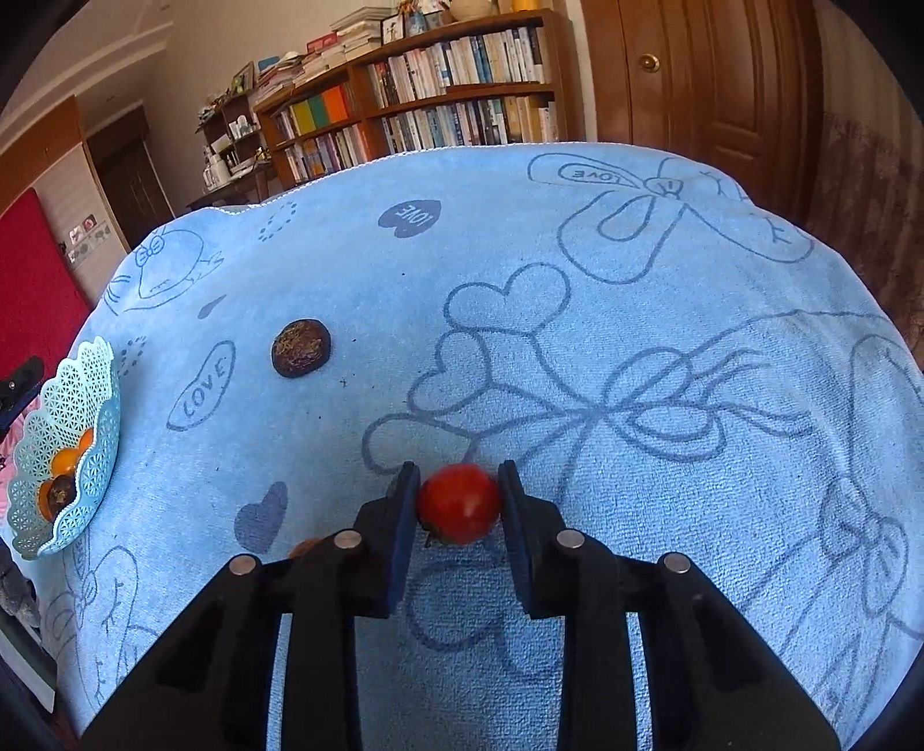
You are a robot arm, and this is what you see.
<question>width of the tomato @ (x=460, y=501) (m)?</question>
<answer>Around 0.026 meters, I'd say.</answer>
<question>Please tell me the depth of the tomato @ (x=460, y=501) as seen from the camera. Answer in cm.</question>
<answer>About 10.5 centimeters.</answer>
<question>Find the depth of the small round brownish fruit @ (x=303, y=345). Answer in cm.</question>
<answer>18.9 centimeters or so.</answer>
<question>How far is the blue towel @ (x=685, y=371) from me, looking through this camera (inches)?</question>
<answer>It's 5.8 inches away.</answer>
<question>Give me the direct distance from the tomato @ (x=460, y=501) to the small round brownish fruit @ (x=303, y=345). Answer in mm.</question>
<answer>I get 135 millimeters.</answer>
